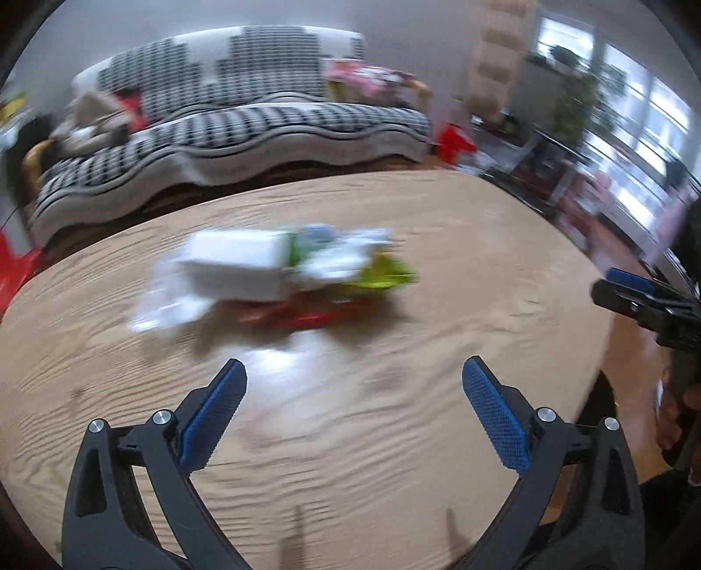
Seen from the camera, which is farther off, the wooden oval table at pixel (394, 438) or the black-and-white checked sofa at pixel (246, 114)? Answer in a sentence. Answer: Between the black-and-white checked sofa at pixel (246, 114) and the wooden oval table at pixel (394, 438), the one that lies farther from the camera is the black-and-white checked sofa.
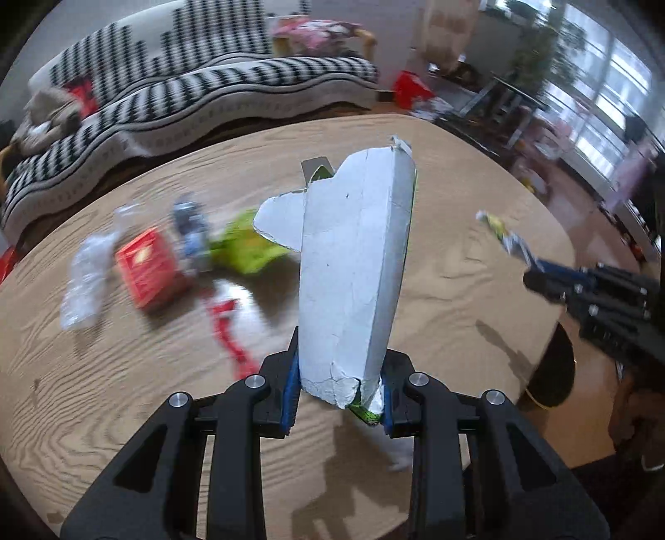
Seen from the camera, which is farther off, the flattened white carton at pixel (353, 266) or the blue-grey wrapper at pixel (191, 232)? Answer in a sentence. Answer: Between the blue-grey wrapper at pixel (191, 232) and the flattened white carton at pixel (353, 266), the one that lies farther from the camera is the blue-grey wrapper.
